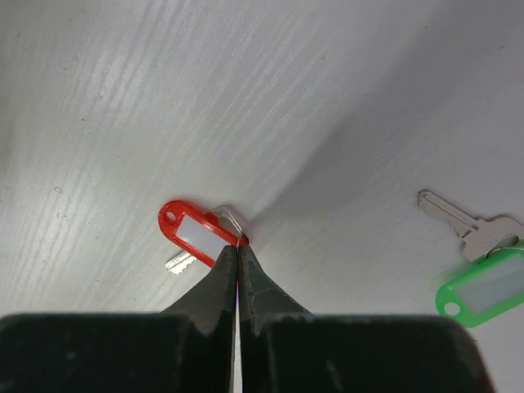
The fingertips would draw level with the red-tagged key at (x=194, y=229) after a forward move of 1.4 cm.
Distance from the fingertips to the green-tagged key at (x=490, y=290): 11.3 cm.
